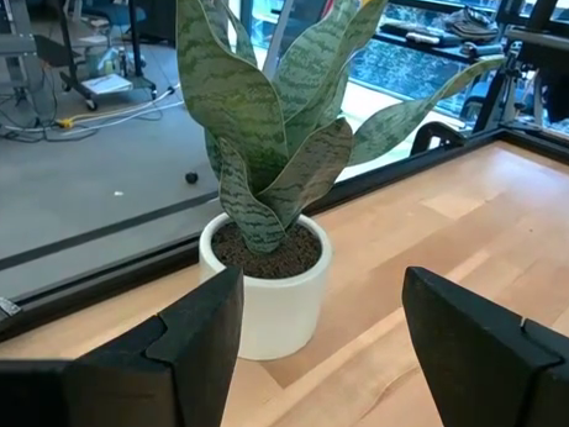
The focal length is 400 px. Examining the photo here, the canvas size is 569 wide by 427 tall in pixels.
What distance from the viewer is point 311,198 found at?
24.2 cm

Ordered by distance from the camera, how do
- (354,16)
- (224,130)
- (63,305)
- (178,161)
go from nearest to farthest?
(354,16), (224,130), (63,305), (178,161)

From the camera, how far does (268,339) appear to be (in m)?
0.27

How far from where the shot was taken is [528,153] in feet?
2.26

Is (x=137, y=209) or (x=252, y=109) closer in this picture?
(x=252, y=109)

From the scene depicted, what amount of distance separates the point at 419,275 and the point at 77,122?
2834 millimetres

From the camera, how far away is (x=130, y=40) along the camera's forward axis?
319.8 cm

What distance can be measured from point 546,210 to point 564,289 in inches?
6.69

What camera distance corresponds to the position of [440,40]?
6.119 ft

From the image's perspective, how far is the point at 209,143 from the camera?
0.24m

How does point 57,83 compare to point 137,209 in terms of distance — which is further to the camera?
point 57,83

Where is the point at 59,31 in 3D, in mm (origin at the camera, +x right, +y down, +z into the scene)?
(-1694, -1371, 2979)

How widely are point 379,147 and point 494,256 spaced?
277 mm

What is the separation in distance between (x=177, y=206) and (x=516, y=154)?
1428mm

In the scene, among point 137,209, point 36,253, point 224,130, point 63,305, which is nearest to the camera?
point 224,130

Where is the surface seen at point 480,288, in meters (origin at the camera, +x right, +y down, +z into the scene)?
(0.183, 0.070, 0.374)

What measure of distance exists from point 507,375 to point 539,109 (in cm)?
284.4

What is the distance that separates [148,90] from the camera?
10.017ft

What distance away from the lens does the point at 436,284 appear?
91 mm

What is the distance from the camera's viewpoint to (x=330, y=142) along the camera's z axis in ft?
0.62

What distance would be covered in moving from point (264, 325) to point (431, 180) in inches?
14.97

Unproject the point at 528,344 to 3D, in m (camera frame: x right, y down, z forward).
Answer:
(0.040, 0.021, 0.065)

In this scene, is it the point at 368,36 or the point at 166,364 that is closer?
the point at 166,364
